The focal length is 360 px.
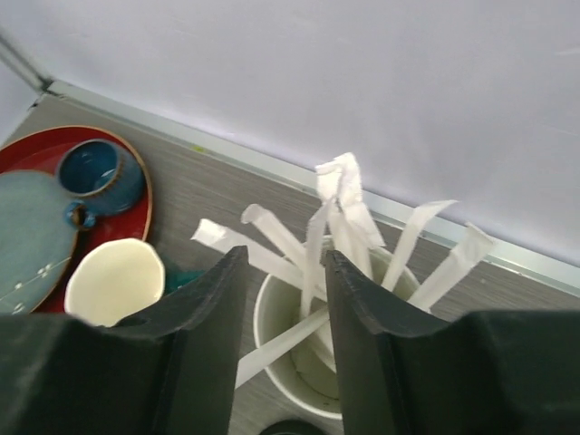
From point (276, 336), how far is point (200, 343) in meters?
0.168

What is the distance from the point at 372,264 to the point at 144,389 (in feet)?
0.620

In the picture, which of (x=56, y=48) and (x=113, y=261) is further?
(x=56, y=48)

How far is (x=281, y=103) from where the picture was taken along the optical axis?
35.9 cm

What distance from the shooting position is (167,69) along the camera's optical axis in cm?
40.1

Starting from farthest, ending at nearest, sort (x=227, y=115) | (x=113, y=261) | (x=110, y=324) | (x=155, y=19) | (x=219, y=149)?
(x=219, y=149), (x=227, y=115), (x=155, y=19), (x=113, y=261), (x=110, y=324)

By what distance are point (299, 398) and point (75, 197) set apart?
32.5cm

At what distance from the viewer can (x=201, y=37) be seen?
32.3 centimetres

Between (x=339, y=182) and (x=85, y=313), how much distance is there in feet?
0.757

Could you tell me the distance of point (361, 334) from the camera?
7.3 centimetres

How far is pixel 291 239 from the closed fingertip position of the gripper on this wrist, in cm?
6.7

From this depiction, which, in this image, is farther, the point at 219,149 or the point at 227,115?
the point at 219,149

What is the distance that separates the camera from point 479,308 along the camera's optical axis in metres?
0.341

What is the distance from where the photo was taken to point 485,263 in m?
0.357

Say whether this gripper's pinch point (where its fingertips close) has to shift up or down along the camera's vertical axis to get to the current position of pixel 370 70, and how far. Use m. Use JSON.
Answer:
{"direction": "up", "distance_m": 0.129}

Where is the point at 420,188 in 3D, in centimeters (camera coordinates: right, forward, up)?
(13.8, 37.8, 3.0)

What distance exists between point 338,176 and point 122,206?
0.319m

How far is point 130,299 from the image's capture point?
0.290m

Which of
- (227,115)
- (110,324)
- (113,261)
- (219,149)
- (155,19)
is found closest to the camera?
(110,324)

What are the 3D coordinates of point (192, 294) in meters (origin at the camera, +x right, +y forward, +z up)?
(-0.026, 0.095, -0.021)

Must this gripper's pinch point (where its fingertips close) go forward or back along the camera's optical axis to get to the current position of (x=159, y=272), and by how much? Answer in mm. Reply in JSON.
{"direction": "forward", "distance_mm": 133}

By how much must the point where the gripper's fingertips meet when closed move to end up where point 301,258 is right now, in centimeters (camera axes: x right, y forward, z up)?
(0.9, 7.7, -0.8)

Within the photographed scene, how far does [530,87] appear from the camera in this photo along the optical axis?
0.718 feet

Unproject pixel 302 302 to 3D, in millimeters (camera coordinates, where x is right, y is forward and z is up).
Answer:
(7, 242, -58)

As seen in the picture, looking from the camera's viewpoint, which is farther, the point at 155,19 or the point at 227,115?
the point at 227,115

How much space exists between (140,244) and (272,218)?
14.8 centimetres

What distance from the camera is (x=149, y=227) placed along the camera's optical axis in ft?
1.337
